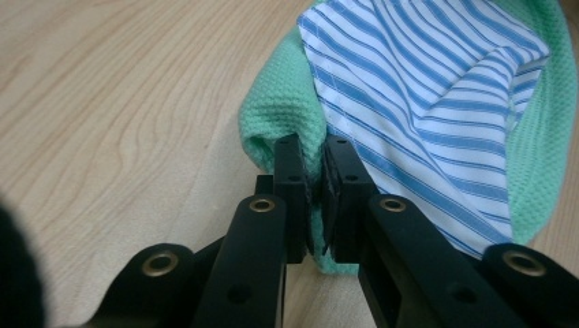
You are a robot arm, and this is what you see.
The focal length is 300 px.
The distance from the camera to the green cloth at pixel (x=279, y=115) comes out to 3.7 inches.
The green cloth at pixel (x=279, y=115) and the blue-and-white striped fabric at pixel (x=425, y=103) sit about 3.2 inches from each other.
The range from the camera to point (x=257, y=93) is 3.8 inches.
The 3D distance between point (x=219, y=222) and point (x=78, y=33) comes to 5.1 inches.
